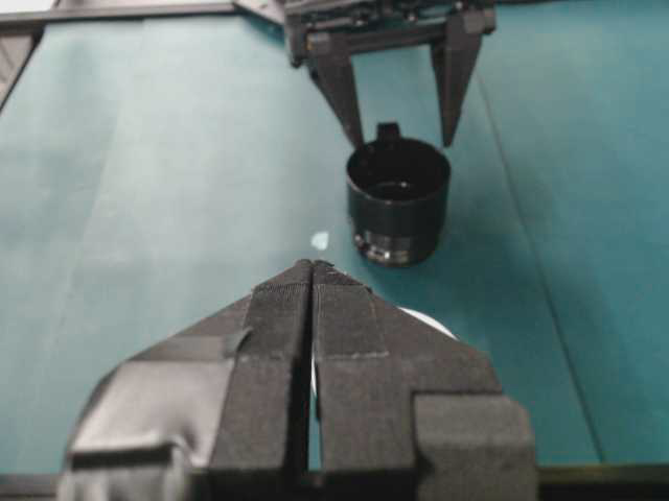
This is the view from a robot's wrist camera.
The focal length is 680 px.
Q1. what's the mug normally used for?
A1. It's for holding drinks such as coffee or tea.

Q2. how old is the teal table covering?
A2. Can't tell its age from the photo.

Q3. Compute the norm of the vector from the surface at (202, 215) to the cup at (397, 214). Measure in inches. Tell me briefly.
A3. Measured point to point, the surface at (202, 215) and the cup at (397, 214) are 6.9 inches apart.

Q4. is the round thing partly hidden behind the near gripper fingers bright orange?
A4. No, it's white.

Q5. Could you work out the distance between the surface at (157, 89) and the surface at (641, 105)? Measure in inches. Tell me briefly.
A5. The surface at (157, 89) and the surface at (641, 105) sit about 17.7 inches from each other.

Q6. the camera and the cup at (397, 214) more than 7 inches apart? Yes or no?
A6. Yes.

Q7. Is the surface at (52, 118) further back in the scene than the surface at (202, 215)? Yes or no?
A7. Yes.

